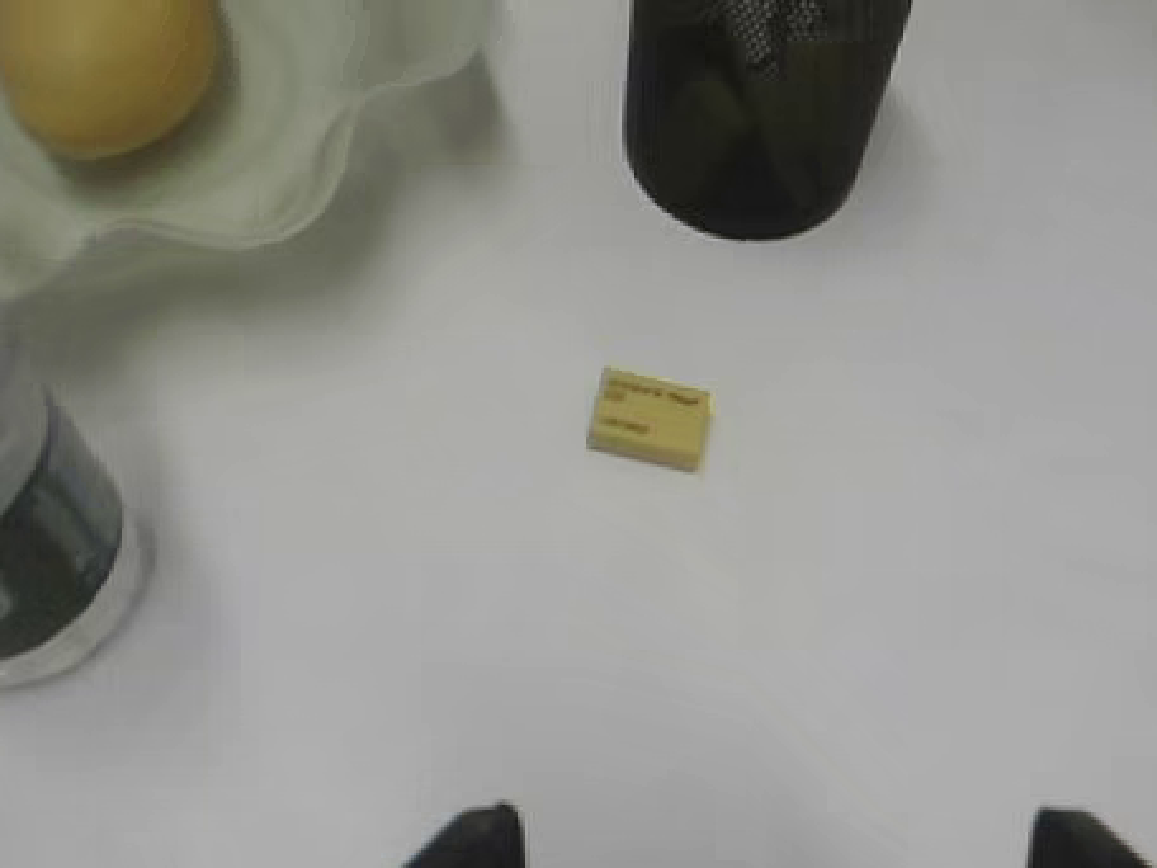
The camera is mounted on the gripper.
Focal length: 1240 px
1. Estimate the eraser's real width, not how big it looks in the image. Use centimeters. Answer in JSON.
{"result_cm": 3.2}
2. What distance is the plate from the camera at, in centimeters? Answer in JSON.
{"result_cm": 33.8}
3. distance camera the mango
Use centimeters. Answer in JSON.
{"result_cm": 32.6}
4. Compare the bottle with the eraser: which one is closer to the camera? Answer in JSON.
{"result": "bottle"}
5. What's the camera depth reading for the pen holder, in centimeters? Answer in JSON.
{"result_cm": 33.9}
